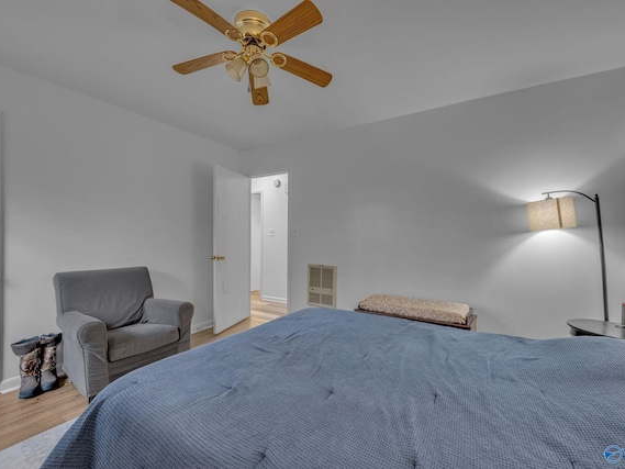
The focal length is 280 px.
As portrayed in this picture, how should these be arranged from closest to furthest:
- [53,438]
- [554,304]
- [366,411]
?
[366,411], [53,438], [554,304]

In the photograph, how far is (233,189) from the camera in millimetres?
3836

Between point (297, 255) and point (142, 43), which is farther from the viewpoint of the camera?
point (297, 255)

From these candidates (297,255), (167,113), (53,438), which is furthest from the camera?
(297,255)

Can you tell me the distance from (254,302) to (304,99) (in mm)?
3770

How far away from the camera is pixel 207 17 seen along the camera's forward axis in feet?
4.56

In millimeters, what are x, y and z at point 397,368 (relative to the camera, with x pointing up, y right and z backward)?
(-529, 336, -1087)

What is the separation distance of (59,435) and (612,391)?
2.69 m

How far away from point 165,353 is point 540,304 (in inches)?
126

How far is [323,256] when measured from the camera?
3491 millimetres

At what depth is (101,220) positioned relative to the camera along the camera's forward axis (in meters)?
2.79

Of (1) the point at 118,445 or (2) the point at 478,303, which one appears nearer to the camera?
(1) the point at 118,445

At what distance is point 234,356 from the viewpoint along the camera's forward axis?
122 cm

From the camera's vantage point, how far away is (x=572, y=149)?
222 cm

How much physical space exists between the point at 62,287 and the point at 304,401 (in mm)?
2485

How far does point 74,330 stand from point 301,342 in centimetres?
170

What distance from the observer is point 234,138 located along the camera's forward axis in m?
3.75

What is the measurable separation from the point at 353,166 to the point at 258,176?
1.54 m

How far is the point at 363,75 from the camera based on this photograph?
88.0 inches

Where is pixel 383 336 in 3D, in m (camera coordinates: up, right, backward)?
(-0.54, 0.38, -1.46)

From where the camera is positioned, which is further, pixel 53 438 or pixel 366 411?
pixel 53 438

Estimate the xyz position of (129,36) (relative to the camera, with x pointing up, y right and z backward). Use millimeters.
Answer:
(1307, -1209, -1870)

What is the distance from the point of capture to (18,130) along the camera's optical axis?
232cm
